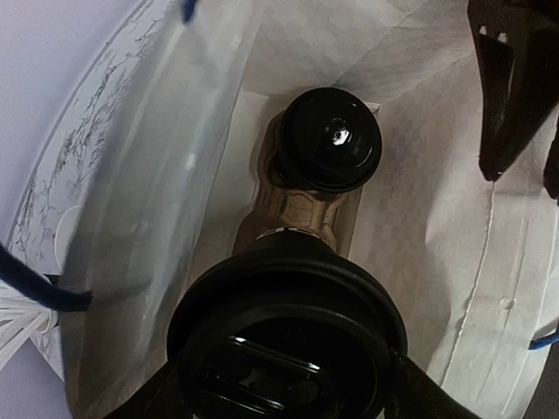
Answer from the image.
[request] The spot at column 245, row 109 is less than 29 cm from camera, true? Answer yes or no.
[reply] no
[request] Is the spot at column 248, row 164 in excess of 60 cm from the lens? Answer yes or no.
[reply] no
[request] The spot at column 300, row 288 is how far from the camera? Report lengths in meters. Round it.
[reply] Close to 0.09 m.
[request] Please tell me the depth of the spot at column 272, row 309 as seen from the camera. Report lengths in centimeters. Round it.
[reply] That's 8 cm.
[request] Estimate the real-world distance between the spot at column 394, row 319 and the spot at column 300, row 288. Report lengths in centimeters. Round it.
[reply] About 4 cm apart.
